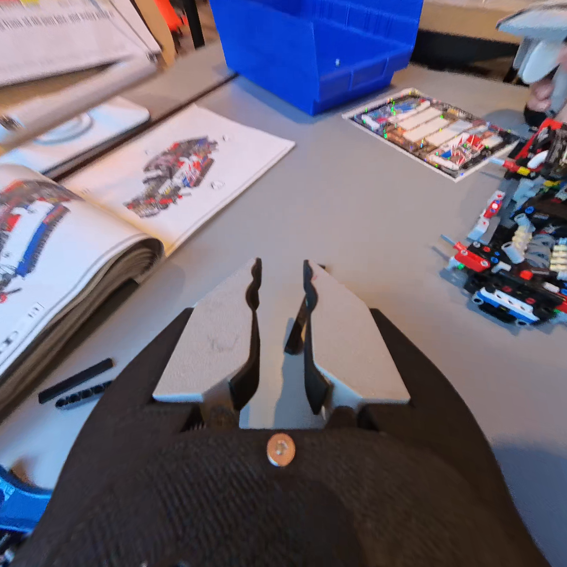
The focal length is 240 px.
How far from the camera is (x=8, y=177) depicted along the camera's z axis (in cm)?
22.4

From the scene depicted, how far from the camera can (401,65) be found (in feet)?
1.283

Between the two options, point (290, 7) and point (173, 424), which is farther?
point (290, 7)

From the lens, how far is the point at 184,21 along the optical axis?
2876 mm

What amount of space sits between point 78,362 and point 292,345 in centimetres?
16.6

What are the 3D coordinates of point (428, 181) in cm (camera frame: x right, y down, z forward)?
(17.6, -12.3, 28.9)

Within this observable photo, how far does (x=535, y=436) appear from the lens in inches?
6.03

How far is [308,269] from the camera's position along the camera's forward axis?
0.122m

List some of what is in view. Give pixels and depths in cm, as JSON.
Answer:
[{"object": "partly built lego model", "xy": [527, 254], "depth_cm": 19.0}, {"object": "thick open instruction book", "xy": [101, 233], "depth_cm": 19.3}, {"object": "glittery sticker sheet", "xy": [429, 132], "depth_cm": 34.5}, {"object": "blue plastic bin", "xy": [313, 52], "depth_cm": 30.2}]

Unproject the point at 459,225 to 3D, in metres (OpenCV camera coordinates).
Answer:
(0.186, -0.061, 0.251)

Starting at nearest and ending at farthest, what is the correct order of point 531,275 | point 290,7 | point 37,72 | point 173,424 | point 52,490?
point 173,424 → point 52,490 → point 531,275 → point 37,72 → point 290,7

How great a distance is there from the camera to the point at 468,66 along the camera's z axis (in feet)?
1.650

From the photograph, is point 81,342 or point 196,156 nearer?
point 81,342

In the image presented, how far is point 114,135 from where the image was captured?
0.356 meters

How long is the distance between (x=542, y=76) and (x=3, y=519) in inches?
24.51

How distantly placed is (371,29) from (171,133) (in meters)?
0.391

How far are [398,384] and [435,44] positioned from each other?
674mm

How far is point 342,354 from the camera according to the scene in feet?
0.248
